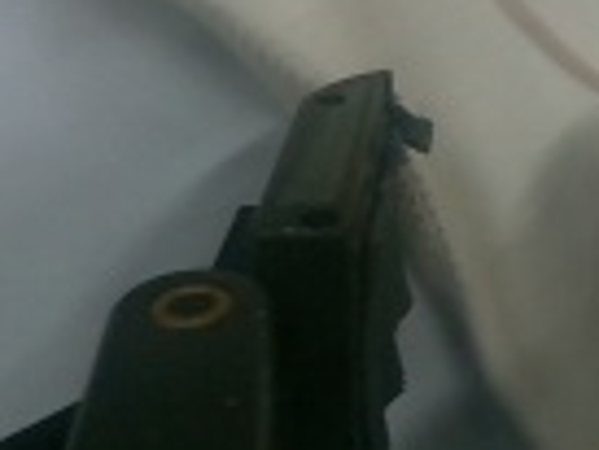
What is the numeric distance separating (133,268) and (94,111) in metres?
0.020

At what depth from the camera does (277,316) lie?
0.074 meters

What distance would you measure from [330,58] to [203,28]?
0.054 feet

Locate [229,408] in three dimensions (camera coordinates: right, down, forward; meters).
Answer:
(-0.004, 0.011, 0.063)

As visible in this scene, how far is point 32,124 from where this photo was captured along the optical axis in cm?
11.6

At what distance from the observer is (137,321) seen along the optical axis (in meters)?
0.071

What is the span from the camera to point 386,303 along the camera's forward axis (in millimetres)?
81

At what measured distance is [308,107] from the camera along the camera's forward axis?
0.090 meters

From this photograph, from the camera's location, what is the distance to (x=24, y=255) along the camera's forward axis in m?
0.111

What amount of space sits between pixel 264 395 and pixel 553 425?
47mm

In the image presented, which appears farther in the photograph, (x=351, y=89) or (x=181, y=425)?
(x=351, y=89)

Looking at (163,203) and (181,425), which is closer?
(181,425)

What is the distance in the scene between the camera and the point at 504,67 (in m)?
0.112

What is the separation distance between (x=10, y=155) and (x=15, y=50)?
0.045 feet

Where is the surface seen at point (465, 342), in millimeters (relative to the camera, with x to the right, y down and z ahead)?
(18, 13, 104)

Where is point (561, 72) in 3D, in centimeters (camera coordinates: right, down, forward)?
(3.2, -1.8, 11.1)

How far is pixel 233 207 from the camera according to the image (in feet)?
0.363

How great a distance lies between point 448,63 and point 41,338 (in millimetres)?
55

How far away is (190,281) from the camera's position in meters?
0.075
